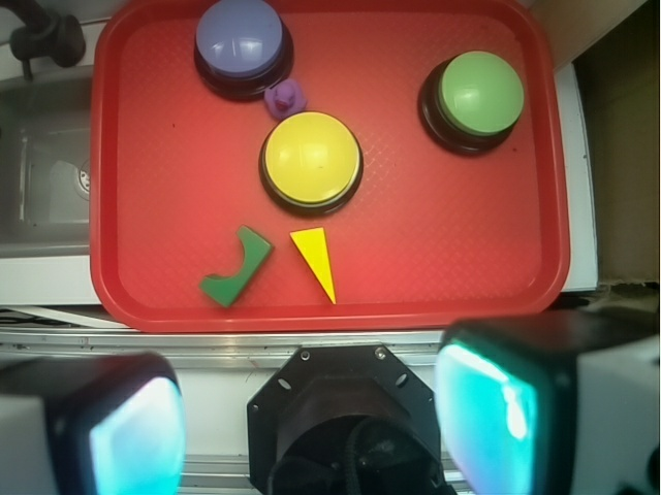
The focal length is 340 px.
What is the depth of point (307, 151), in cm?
26.0
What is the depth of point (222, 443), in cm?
28.1
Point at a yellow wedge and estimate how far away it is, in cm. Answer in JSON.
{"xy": [314, 260], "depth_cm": 26.2}
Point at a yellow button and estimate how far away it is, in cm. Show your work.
Position in the image: (310, 157)
Edge pixels: (260, 162), (362, 162)
Size in the image = 362 − 260 = 102 px
True size ≈ 7.9 cm
Depth = focal length × true size / size in the image = 340 × 7.9 / 102 = 26.3 cm
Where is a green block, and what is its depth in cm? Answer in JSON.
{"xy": [244, 275], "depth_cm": 26.3}
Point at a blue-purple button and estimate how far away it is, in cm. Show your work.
Position in the image: (244, 40)
Edge pixels: (194, 50), (292, 50)
Size in the image = 292 − 194 = 98 px
True size ≈ 8.0 cm
Depth = focal length × true size / size in the image = 340 × 8.0 / 98 = 27.8 cm
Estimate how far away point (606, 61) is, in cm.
28.0
